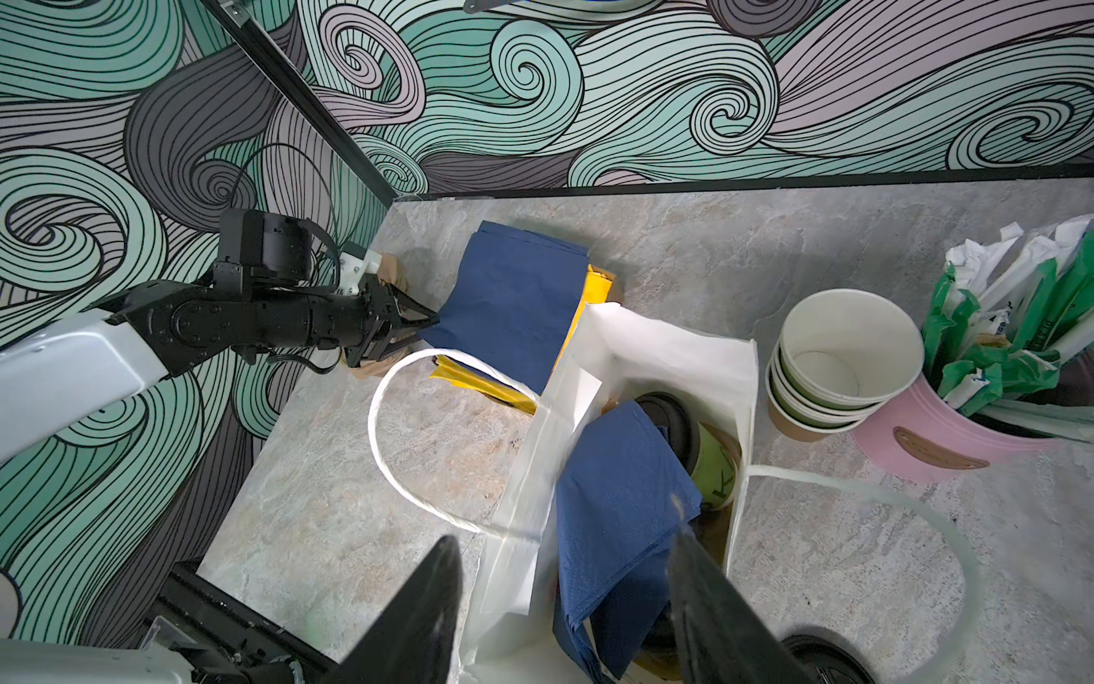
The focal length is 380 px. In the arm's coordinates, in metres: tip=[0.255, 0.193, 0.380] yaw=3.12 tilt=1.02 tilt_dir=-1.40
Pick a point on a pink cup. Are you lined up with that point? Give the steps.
Pink cup: at (917, 438)
Going straight down, the gripper lands at: (668, 569)
Gap right in the picture ~ 0.214 m
Gap up in the picture ~ 0.082 m
Picture right, in the arm's axes = (cos(yaw), sin(yaw)) = (cos(3.12), sin(3.12)) = (-1.000, 0.022)
Picture up, in the arm's axes = (-sin(yaw), cos(yaw)) = (-0.022, -1.000)
Move = gap right * picture right + gap up * picture up = 0.214 * (-1.000, 0.022) + 0.082 * (-0.022, -1.000) = (-0.216, -0.077) m
Target = tip + move = (0.255, 0.193) + (-0.216, -0.077) = (0.039, 0.116) m
Length of the move = sqrt((-0.216)**2 + (-0.077)**2) = 0.229 m
Lined up (within 0.02 m)? 0.229 >= 0.02, so no
